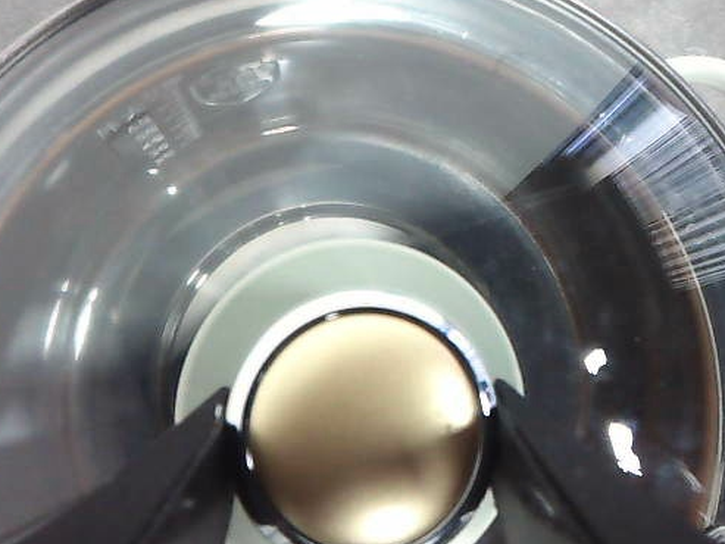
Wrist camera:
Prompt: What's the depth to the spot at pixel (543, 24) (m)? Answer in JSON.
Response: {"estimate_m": 0.177}

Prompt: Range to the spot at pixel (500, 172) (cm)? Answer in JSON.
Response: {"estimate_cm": 23.8}

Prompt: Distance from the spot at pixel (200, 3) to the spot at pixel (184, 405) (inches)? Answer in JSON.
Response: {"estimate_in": 4.1}

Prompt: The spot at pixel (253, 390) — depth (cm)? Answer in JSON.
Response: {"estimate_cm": 11.0}

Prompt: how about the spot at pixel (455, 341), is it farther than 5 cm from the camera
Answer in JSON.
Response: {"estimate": true}

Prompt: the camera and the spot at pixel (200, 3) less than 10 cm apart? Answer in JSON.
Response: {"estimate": false}

